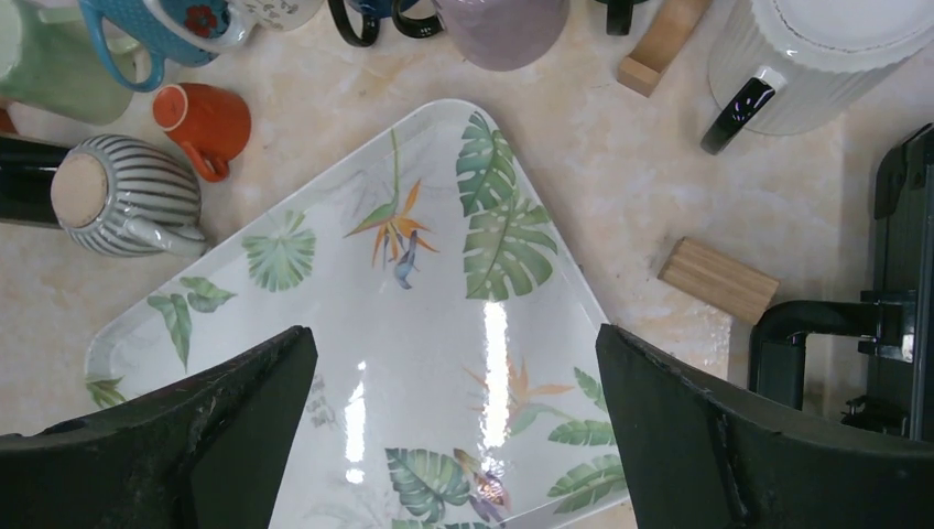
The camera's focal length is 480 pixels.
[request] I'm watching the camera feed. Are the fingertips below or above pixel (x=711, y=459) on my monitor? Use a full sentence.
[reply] In the image, the fingertips are above pixel (x=711, y=459).
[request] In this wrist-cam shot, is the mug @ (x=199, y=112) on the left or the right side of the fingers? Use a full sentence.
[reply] To bring the tool in line with the mug @ (x=199, y=112), nudge it left.
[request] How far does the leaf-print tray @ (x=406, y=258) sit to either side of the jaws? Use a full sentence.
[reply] The side-to-side move that centers the gripper on the leaf-print tray is 4.2 centimeters left.
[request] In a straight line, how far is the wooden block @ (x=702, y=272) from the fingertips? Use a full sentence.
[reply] From the end effector fingertips to the wooden block @ (x=702, y=272) it is 20.0 centimeters.
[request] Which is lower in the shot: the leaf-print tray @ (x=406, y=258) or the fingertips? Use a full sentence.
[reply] In the shot, the fingertips appear lower than the leaf-print tray @ (x=406, y=258).
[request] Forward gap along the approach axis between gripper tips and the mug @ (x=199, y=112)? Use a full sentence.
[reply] Measured along the approach axis, the fingertips are short of the mug @ (x=199, y=112) by 25.9 centimeters.
